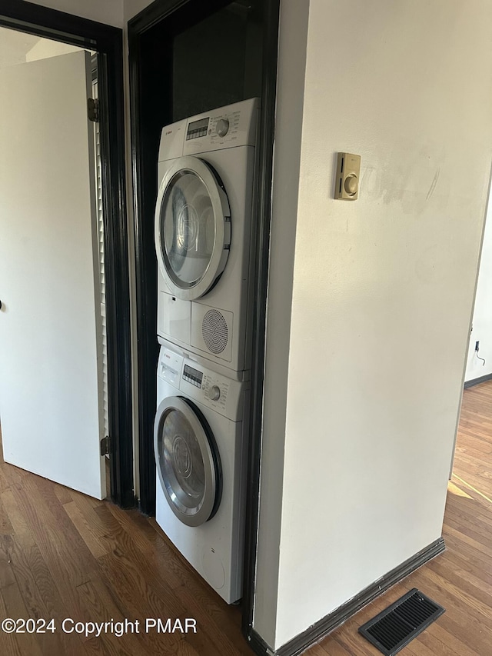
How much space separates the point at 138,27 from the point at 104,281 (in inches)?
39.9

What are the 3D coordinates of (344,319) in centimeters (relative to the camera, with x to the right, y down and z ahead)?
(29, -2, 141)

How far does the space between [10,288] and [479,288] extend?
3.52 meters

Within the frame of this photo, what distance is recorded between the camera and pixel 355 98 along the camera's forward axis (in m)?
1.28

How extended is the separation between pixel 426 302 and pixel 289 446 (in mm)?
728

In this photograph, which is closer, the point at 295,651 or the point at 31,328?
the point at 295,651

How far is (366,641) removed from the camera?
5.24 ft

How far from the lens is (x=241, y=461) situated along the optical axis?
1565 millimetres

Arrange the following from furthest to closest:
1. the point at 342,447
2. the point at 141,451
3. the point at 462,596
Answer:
the point at 141,451 → the point at 462,596 → the point at 342,447

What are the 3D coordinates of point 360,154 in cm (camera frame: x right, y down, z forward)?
(32, -48, 132)

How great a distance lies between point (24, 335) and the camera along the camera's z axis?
241 cm

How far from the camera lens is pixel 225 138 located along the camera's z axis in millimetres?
1436

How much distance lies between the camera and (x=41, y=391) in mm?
2414

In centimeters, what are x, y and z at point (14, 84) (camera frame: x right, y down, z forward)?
(-105, -110, 216)

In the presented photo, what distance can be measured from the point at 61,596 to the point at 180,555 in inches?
18.3

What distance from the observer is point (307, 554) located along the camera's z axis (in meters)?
1.50

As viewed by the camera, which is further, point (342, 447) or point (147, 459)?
point (147, 459)

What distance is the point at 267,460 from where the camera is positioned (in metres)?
1.42

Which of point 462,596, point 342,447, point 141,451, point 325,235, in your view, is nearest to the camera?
point 325,235

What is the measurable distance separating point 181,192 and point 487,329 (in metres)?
3.57

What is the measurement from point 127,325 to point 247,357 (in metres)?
0.80

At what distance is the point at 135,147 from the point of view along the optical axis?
74.7 inches

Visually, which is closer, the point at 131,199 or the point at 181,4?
the point at 181,4
